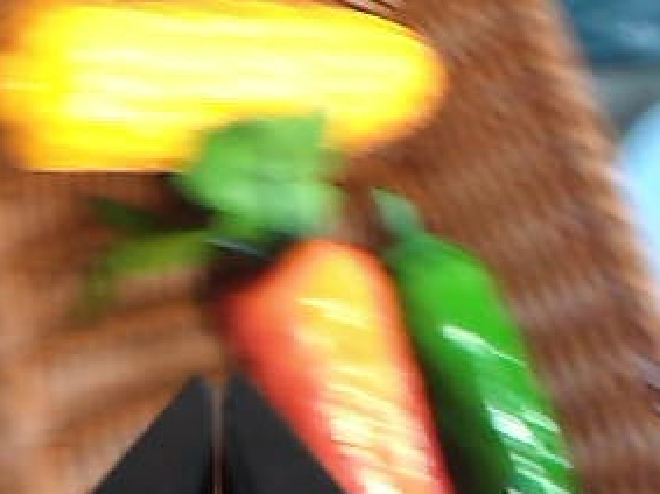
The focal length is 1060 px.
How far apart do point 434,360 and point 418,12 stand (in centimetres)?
11.0

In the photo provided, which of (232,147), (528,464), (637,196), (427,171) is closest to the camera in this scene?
(232,147)

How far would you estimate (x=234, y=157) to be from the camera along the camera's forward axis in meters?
0.263

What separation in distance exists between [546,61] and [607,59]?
116mm

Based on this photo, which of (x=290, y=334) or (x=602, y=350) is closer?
(x=290, y=334)

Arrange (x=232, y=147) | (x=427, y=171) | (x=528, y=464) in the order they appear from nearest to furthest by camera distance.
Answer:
(x=232, y=147), (x=528, y=464), (x=427, y=171)

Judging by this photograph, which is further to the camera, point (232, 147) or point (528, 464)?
point (528, 464)

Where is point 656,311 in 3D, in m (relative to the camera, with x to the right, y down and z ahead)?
(0.089, 0.017, 0.305)

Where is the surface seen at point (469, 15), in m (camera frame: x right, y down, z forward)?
(0.043, -0.072, 0.326)

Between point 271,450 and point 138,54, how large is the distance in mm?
157

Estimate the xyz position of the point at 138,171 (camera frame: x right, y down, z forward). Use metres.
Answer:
(-0.049, -0.019, 0.267)

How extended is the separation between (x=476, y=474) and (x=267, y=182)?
0.100 metres

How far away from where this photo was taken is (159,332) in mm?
280

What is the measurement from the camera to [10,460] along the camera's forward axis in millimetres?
200

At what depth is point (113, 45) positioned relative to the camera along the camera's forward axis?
0.242 m

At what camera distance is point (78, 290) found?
0.272m

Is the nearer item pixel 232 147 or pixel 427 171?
pixel 232 147

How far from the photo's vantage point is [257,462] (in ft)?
0.340

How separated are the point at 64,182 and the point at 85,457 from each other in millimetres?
71

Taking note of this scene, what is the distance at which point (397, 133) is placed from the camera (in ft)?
1.116

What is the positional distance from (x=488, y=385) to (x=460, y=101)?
8.9 cm

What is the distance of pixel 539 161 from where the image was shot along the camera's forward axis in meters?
0.318

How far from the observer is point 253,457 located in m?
0.105
